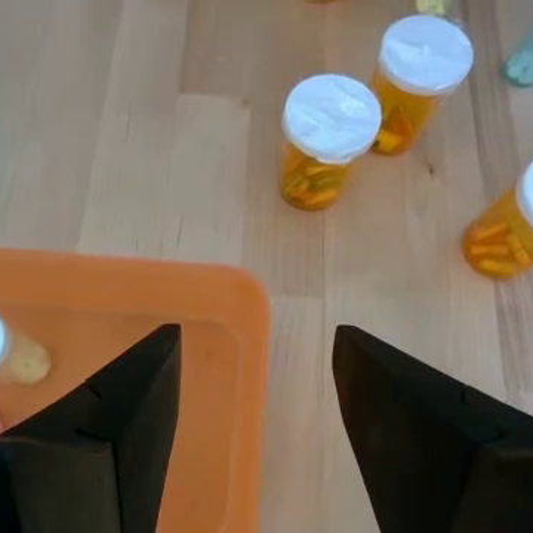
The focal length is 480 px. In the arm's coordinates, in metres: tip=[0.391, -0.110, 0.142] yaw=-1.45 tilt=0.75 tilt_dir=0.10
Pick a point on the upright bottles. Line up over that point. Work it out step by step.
Upright bottles: at (330, 141)
Spot straight below the gripper: (230, 422)
Error right in the picture ≈ 0.047 m
Error up in the picture ≈ 0.118 m
Picture right, in the arm's axes = (cos(yaw), sin(yaw)) = (cos(-1.45), sin(-1.45)) = (0.121, -0.993)
Picture up, in the arm's axes = (-sin(yaw), cos(yaw)) = (0.993, 0.121)
Move = error right × picture right + error up × picture up = 0.047 × (0.121, -0.993) + 0.118 × (0.993, 0.121) = (0.123, -0.032) m
Goal = tip + move = (0.391, -0.110) + (0.123, -0.032) = (0.514, -0.142) m
Distance to move = √(0.123² + (-0.032)²) = 0.127 m
Already lined up (within 0.02 m)? 0.127 ≥ 0.02, so no
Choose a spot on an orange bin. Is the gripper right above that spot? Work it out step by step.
Orange bin: at (239, 320)
Spot straight below the gripper: (230, 422)
Error right in the picture ≈ 0.005 m
Error up in the picture ≈ 0.052 m
Picture right, in the arm's axes = (cos(yaw), sin(yaw)) = (cos(-1.45), sin(-1.45)) = (0.121, -0.993)
Picture up, in the arm's axes = (-sin(yaw), cos(yaw)) = (0.993, 0.121)
Move = error right × picture right + error up × picture up = 0.005 × (0.121, -0.993) + 0.052 × (0.993, 0.121) = (0.052, 0.001) m
Goal = tip + move = (0.391, -0.110) + (0.052, 0.001) = (0.443, -0.109) m
Distance to move = √(0.052² + 0.001²) = 0.052 m
Lined up (within 0.02 m)? 0.052 ≥ 0.02, so no
